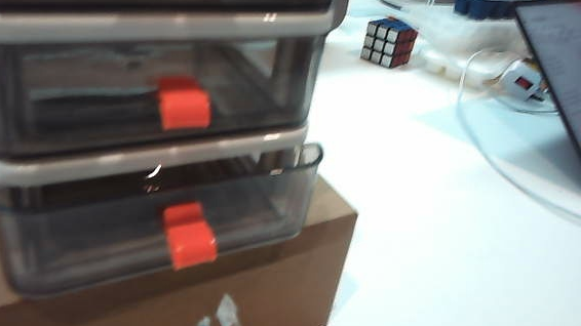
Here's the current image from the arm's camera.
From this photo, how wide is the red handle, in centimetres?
The red handle is approximately 1.8 centimetres in width.
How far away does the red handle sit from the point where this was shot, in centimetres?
The z-distance from the camera to the red handle is 18.3 centimetres.
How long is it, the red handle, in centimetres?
Physically, the red handle is about 2.6 centimetres in length.
